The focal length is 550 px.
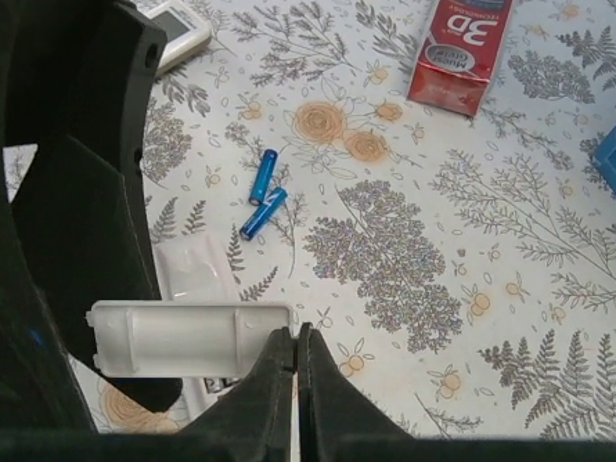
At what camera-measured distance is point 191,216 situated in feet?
1.234

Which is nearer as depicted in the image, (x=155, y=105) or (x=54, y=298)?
(x=54, y=298)

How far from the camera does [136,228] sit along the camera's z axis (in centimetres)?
16.5

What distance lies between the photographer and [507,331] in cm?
35.0

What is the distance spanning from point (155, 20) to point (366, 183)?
0.681 ft

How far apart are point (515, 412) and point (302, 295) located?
0.494ft

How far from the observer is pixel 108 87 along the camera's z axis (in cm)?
15.5

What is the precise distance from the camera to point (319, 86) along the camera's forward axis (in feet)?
1.435

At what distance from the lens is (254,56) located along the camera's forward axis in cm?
44.9

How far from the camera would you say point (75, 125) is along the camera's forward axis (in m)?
0.157

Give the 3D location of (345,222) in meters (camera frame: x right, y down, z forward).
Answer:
(0.026, -0.006, 0.381)

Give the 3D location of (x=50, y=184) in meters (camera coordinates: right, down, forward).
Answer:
(-0.076, -0.014, 0.161)

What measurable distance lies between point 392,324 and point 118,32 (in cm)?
25.0

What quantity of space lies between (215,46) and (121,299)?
0.332 metres

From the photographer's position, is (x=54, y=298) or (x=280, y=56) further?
(x=280, y=56)

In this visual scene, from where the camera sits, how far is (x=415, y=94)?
429 millimetres

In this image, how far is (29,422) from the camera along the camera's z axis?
0.117 m

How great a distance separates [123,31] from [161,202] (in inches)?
9.29

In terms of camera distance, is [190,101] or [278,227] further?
[190,101]

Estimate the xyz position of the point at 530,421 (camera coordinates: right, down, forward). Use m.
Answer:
(0.136, 0.116, 0.323)

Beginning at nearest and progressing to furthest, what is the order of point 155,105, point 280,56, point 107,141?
point 107,141 → point 155,105 → point 280,56

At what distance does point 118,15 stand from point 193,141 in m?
0.256

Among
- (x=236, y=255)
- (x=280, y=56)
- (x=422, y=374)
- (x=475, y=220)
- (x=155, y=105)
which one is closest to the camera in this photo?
(x=422, y=374)
